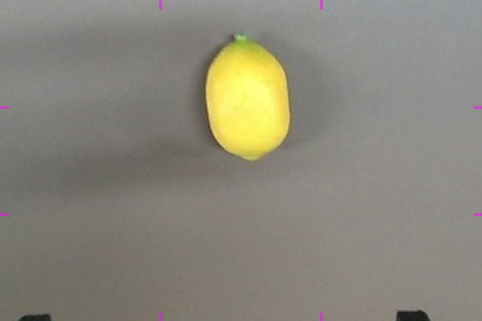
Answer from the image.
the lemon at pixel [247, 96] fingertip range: 25.2 centimetres
